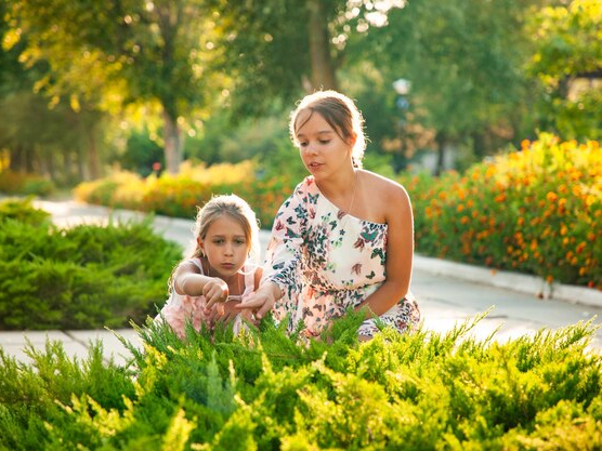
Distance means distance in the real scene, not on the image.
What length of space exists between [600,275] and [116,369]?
6.84m

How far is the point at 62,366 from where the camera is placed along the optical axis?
3.54m

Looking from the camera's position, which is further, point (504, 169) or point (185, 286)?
point (504, 169)

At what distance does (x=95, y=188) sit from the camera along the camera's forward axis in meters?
37.5

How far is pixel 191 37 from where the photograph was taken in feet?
107

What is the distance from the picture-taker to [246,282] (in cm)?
459

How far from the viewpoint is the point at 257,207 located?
817 inches

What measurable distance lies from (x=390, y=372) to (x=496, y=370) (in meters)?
0.39

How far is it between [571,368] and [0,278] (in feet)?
17.2

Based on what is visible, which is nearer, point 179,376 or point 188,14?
point 179,376

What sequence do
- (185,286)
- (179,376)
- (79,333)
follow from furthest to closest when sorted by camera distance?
(79,333), (185,286), (179,376)

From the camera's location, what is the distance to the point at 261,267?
4.59 metres

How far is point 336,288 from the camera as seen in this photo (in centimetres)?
471

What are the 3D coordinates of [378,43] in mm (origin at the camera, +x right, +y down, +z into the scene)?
(2087, -4903, 23858)

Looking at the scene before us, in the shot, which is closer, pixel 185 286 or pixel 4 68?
pixel 185 286

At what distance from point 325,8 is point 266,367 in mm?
21544

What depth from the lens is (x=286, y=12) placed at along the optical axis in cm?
2355

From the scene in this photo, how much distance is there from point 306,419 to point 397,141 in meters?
48.7

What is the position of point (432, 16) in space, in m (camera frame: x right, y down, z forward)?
(4.19, -6.65, 28.17)

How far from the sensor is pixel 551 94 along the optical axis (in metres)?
18.1

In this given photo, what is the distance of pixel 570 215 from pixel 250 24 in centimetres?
1722

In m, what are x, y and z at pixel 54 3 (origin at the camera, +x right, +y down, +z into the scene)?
(-7.99, -7.20, 28.79)

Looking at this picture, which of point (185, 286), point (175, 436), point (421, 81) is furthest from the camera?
point (421, 81)
